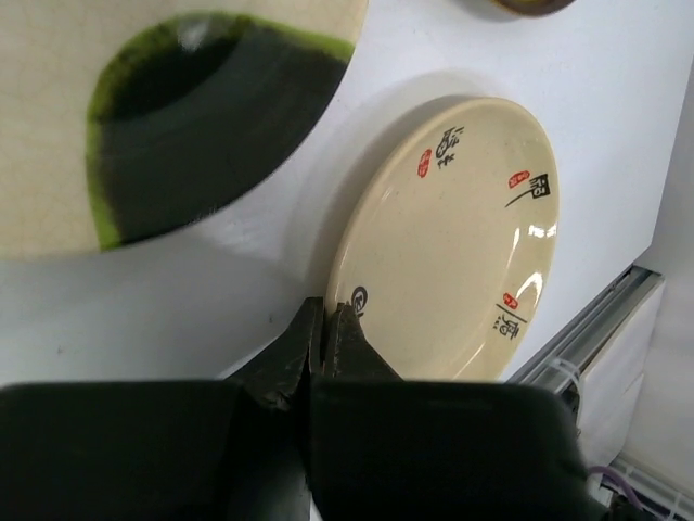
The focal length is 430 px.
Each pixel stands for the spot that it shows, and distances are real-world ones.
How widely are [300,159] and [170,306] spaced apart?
0.058 meters

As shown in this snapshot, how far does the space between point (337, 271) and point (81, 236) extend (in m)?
0.076

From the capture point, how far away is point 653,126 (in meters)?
0.325

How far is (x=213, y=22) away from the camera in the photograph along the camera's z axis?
0.102m

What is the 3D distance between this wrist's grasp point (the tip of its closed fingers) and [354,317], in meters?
0.026

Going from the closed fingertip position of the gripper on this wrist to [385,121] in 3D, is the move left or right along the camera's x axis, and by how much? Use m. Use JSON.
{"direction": "right", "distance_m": 0.020}

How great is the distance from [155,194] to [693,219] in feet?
1.659

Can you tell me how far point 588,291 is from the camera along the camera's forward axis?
337mm

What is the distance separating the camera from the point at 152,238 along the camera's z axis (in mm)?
94

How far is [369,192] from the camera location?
0.146 meters

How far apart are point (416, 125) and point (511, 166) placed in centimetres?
5.9

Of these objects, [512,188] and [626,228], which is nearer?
[512,188]

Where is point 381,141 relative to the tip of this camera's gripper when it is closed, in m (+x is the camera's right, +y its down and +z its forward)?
(0.018, -0.060, 0.002)

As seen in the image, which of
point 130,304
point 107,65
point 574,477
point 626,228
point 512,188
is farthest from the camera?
point 626,228

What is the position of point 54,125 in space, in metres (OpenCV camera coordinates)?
(-0.062, -0.030, 0.090)

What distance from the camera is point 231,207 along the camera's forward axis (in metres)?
0.122

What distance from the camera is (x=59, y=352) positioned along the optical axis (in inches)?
4.10

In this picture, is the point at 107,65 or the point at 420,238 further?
the point at 420,238

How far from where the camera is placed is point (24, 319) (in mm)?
98

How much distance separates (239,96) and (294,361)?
6.8cm

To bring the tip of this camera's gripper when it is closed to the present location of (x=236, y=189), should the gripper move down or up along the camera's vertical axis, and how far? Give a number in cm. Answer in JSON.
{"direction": "up", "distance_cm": 3.5}

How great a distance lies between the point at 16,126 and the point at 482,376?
0.708 feet

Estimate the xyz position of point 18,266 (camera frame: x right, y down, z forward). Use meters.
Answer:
(-0.073, 0.000, 0.094)

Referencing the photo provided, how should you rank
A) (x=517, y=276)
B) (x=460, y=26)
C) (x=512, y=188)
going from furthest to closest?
(x=517, y=276), (x=512, y=188), (x=460, y=26)

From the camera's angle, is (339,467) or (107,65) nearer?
(339,467)

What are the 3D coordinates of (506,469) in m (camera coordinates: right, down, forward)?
(0.011, 0.015, 0.030)

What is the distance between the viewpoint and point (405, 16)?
14.2 cm
